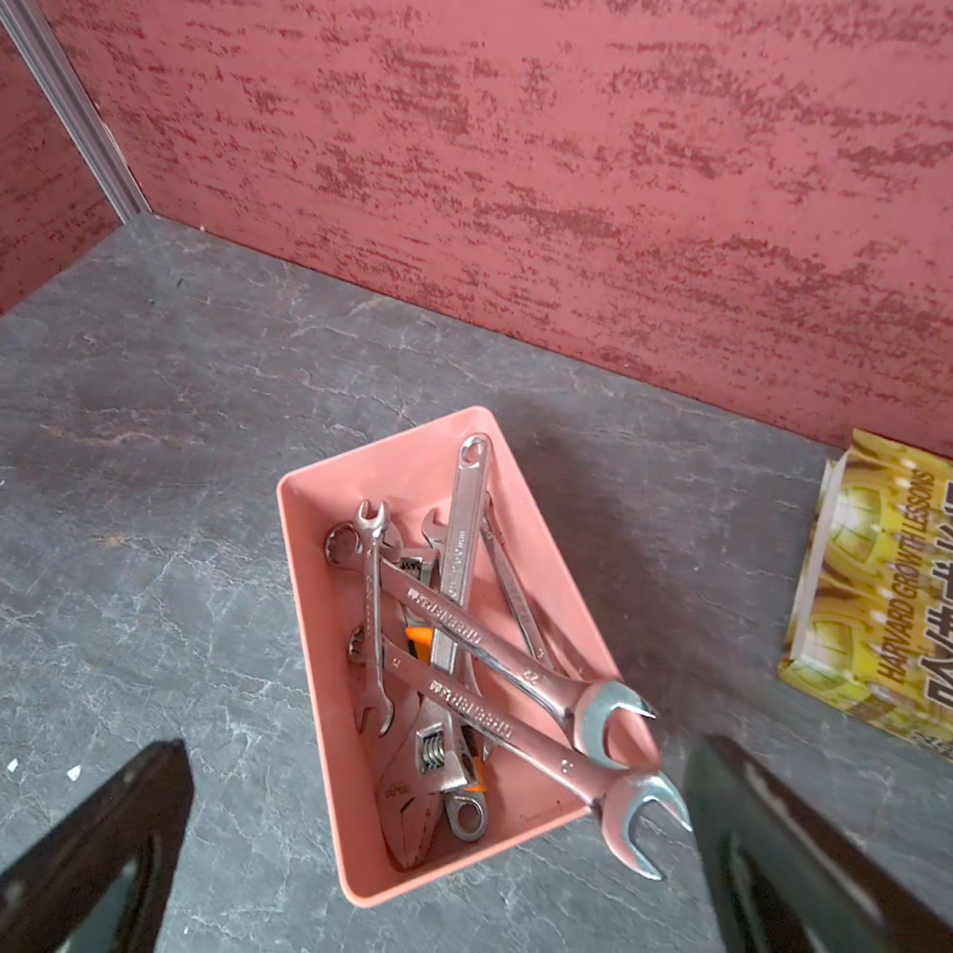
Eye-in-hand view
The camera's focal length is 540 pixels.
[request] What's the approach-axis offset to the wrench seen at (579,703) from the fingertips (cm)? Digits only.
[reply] 13.0
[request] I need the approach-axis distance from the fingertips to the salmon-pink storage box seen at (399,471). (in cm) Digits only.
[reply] 29.1
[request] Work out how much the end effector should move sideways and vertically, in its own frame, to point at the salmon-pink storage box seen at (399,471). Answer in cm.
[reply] left: 2.5, down: 9.1
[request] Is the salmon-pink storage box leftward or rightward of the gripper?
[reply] left
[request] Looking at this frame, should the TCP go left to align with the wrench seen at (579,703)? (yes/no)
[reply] no
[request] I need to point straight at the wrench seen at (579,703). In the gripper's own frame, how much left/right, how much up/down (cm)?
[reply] right: 7.4, down: 13.1
